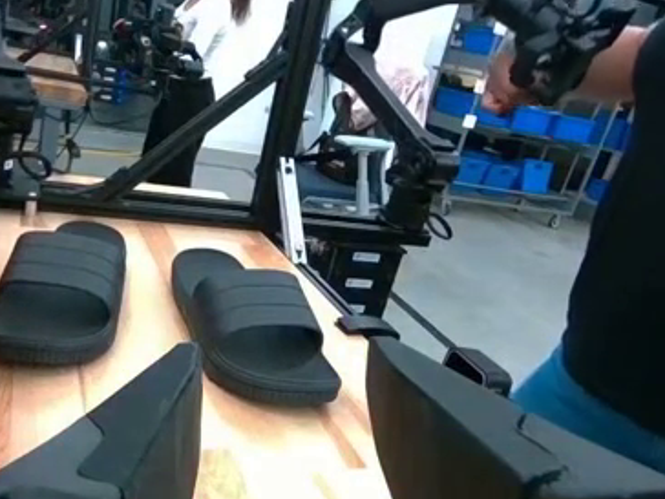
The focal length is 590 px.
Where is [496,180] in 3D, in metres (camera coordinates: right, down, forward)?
(1.475, -0.638, 5.808)

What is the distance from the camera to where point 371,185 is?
2.934 metres

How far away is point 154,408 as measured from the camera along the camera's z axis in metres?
0.072

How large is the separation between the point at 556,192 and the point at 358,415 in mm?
6031

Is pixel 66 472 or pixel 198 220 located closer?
pixel 66 472

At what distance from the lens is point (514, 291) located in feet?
12.878

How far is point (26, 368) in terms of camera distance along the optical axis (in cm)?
39.0

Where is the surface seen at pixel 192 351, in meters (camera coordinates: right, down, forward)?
(-0.023, 0.017, 0.095)

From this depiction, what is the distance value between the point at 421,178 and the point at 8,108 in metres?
0.597

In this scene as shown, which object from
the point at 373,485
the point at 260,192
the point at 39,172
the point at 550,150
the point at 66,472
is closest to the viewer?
the point at 66,472

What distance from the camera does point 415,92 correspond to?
2.961 metres

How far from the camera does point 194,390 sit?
88mm

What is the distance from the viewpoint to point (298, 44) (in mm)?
775

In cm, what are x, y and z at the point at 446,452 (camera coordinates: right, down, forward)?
(1.4, 2.6, 7.7)

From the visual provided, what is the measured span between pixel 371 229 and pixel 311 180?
214.2 centimetres

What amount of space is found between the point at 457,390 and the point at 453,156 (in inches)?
35.55

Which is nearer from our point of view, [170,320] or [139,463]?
[139,463]

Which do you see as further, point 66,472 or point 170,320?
point 170,320

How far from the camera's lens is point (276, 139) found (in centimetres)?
81.4

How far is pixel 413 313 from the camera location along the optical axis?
3.117 m

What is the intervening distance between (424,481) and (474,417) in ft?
0.047

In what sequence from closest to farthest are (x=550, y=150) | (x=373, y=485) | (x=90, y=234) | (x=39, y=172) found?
1. (x=373, y=485)
2. (x=90, y=234)
3. (x=39, y=172)
4. (x=550, y=150)

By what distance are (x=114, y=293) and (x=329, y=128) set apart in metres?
2.888
